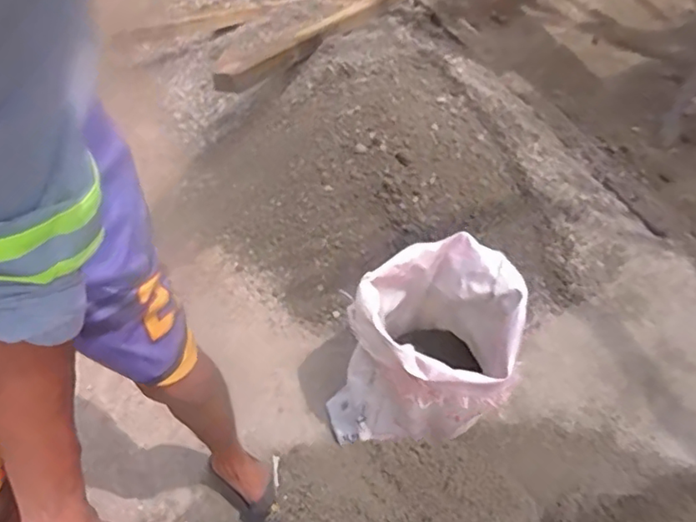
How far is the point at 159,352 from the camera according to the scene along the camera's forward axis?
1.916 feet

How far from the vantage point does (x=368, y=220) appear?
1.497 m

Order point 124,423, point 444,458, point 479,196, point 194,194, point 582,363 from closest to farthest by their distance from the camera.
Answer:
point 444,458
point 124,423
point 582,363
point 479,196
point 194,194

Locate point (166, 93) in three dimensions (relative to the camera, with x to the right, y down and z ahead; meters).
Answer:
(-0.674, -0.611, 2.110)

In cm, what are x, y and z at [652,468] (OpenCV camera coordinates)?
(60.8, 42.4, 120.7)

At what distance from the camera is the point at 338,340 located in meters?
1.338

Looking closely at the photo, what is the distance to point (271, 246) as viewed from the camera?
1.507 metres

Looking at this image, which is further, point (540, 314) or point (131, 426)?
point (540, 314)

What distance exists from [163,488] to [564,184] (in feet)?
4.845

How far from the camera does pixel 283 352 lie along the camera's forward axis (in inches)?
50.42

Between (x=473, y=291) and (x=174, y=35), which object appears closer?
(x=473, y=291)

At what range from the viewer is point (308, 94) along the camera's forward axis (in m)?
1.824

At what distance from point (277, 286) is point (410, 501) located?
34.85 inches

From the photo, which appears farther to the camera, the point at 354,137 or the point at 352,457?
the point at 354,137

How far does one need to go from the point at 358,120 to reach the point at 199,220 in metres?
0.526

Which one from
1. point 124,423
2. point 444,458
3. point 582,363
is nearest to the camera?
point 444,458

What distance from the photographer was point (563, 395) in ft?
4.352

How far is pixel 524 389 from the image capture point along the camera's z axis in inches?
52.64

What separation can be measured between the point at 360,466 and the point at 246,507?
0.474m

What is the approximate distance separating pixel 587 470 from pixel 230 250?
983mm

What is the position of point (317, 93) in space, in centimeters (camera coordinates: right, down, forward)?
(-10.2, -50.7, 180.7)

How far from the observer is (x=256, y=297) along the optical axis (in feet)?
4.611

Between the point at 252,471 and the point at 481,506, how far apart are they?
50.3 centimetres
